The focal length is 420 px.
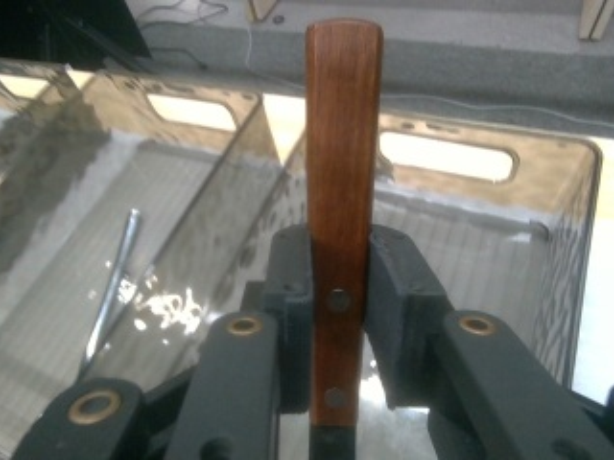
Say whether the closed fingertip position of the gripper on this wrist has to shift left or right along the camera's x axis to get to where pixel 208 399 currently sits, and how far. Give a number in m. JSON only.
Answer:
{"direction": "left", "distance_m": 0.020}

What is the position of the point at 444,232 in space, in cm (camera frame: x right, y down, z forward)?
(9.2, 0.2, 28.1)

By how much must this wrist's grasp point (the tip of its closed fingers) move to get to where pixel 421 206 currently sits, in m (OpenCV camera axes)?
(0.073, -0.023, 0.182)

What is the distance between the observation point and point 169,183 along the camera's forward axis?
351 millimetres

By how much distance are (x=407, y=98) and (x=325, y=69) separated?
1.384 metres

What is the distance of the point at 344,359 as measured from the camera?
0.307 ft

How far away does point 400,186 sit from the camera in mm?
302

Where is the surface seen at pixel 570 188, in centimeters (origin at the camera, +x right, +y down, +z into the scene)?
(15.0, -2.3, 23.8)

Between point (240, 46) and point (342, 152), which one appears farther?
point (240, 46)

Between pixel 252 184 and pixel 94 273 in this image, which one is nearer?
pixel 252 184

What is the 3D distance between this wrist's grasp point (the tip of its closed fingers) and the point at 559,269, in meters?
0.160

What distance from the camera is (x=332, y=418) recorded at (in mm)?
98

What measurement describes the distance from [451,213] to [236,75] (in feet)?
4.584

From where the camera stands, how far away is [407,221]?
0.290 metres

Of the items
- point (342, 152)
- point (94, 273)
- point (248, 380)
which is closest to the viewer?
point (248, 380)

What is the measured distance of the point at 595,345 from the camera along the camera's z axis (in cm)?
22.9

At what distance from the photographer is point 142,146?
0.380 m

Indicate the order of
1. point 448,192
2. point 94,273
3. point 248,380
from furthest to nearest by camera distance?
point 94,273
point 448,192
point 248,380

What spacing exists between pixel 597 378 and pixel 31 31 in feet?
5.181

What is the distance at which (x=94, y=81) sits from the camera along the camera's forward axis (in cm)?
33.4

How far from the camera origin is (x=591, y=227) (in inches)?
7.27

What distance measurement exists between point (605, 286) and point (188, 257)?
244 mm

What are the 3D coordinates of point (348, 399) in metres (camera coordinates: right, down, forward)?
(0.010, 0.039, 0.097)

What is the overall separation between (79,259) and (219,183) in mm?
152

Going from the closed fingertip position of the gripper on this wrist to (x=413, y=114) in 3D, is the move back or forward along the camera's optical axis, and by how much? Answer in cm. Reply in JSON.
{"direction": "forward", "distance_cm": 13.6}

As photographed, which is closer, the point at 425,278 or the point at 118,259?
the point at 425,278

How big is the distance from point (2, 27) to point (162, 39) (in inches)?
25.30
